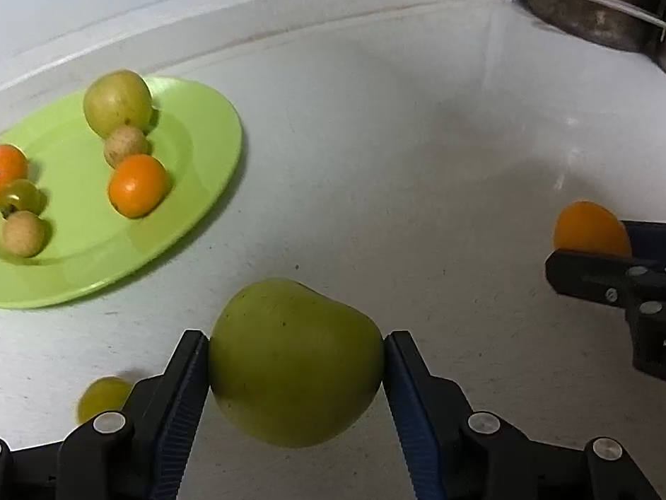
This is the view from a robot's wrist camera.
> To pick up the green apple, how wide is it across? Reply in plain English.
Best guess: 4.6 cm.
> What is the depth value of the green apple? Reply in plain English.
Estimated at 9.7 cm.
